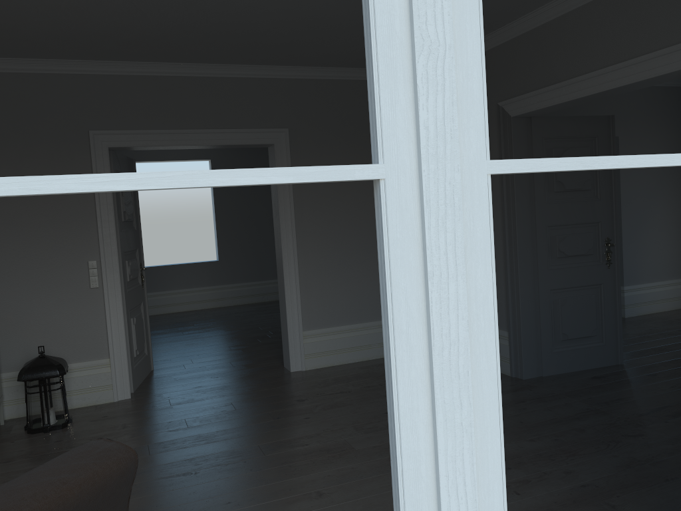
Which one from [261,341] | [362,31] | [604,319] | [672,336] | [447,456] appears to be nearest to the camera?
[447,456]

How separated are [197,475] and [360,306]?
263cm

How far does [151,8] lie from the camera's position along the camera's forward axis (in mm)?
3611

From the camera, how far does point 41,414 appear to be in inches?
165

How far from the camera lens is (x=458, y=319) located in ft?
2.39

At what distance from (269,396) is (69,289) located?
1808 millimetres

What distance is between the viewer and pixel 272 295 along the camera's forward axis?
33.1ft

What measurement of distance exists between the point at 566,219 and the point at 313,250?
7.21 ft

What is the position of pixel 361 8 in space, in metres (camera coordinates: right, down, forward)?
(0.14, -1.59, 3.85)

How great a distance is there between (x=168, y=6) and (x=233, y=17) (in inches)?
17.4

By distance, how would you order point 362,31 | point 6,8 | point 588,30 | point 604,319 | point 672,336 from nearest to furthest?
point 6,8 < point 588,30 < point 362,31 < point 604,319 < point 672,336

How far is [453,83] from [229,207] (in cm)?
931

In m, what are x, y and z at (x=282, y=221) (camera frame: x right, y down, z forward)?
(-0.52, -0.27, 5.30)

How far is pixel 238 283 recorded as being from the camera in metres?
9.90

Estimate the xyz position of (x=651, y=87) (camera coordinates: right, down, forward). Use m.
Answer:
(3.62, -1.91, 6.86)

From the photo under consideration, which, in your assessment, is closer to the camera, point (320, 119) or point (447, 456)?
point (447, 456)

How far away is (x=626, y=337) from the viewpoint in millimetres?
5847

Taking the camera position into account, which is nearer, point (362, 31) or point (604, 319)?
point (362, 31)

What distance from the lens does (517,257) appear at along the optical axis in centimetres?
464

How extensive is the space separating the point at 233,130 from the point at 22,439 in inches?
112

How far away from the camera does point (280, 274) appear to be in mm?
5417

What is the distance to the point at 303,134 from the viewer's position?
536cm

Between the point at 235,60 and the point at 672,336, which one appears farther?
the point at 672,336
